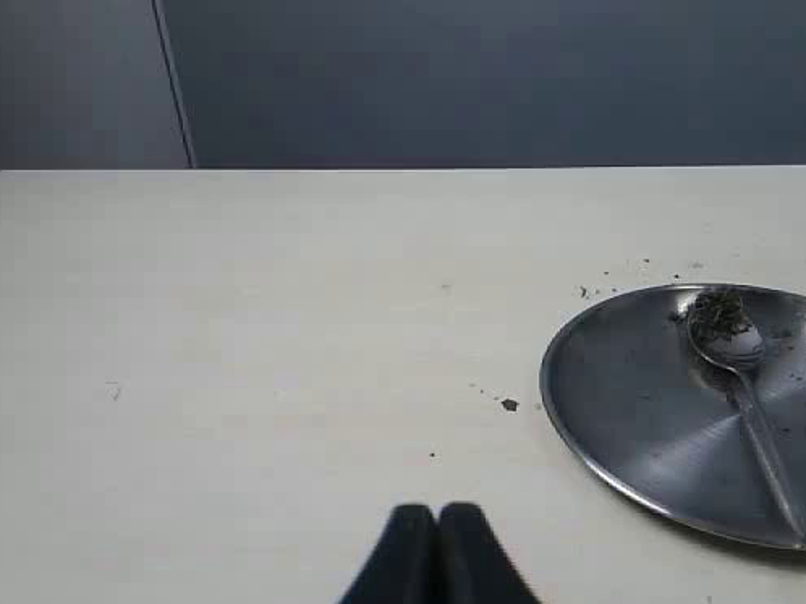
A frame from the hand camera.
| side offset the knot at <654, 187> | Knot not found |
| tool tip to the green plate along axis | Can't see any green plate |
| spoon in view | Yes |
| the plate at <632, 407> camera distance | 39.9 centimeters |
